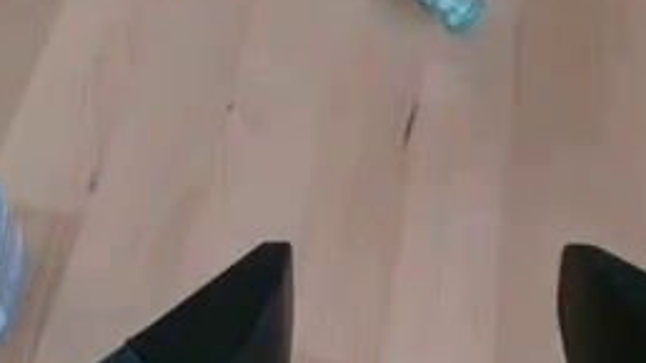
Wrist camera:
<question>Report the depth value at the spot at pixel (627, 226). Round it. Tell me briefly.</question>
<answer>Around 39 cm.</answer>
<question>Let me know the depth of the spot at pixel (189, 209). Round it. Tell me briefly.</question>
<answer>Approximately 37 cm.</answer>
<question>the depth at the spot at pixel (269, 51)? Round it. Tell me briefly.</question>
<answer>About 42 cm from the camera.</answer>
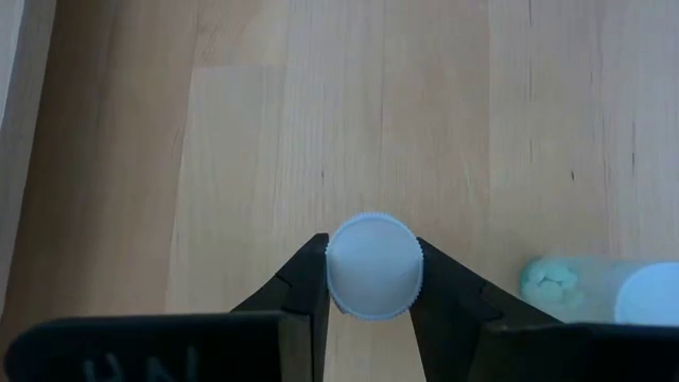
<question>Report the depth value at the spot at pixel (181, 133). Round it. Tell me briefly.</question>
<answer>Around 16 cm.</answer>
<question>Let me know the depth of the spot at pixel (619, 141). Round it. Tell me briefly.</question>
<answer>Approximately 14 cm.</answer>
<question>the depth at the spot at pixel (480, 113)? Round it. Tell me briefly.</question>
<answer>About 15 cm from the camera.</answer>
